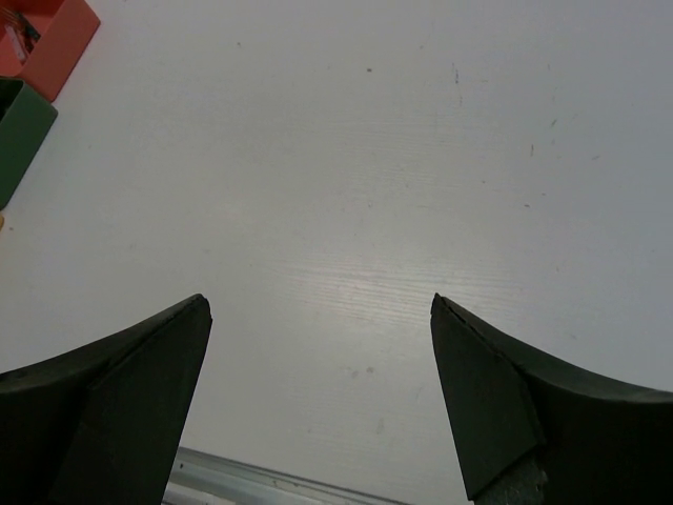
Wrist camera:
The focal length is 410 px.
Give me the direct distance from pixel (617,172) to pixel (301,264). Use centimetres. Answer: About 34.4 centimeters.
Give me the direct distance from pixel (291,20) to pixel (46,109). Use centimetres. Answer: About 38.5 centimeters.
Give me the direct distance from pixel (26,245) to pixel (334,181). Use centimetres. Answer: About 42.1 centimeters.
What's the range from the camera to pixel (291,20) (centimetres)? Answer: That's 58.9 centimeters.
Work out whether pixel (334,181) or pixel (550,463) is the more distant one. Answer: Pixel (334,181) is more distant.
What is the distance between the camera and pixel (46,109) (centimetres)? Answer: Roughly 60.2 centimeters from the viewpoint.
